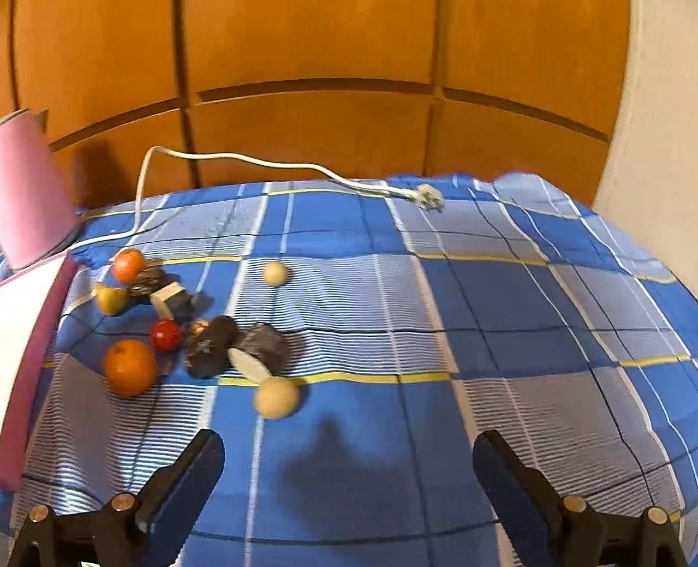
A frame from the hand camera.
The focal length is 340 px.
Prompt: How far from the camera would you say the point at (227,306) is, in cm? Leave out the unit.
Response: 28.0

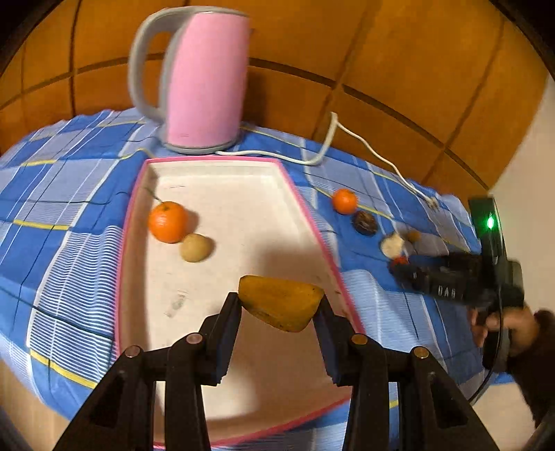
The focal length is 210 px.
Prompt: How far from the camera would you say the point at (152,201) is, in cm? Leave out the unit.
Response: 22.1

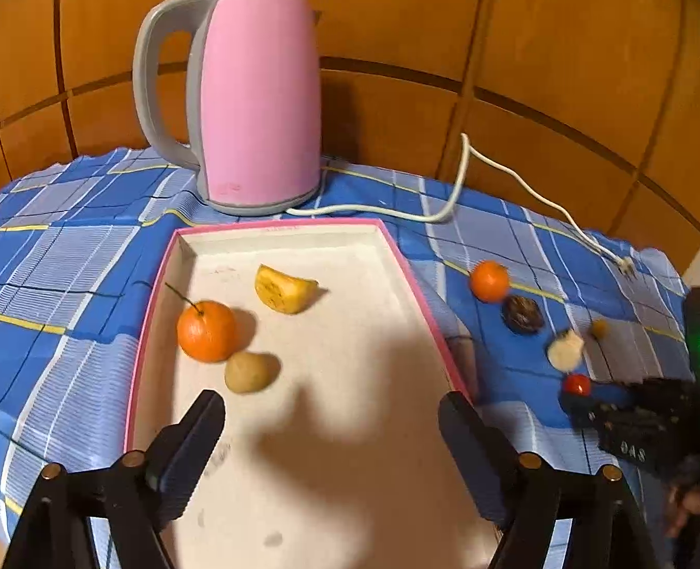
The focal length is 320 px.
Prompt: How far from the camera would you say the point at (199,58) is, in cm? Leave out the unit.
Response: 20.9

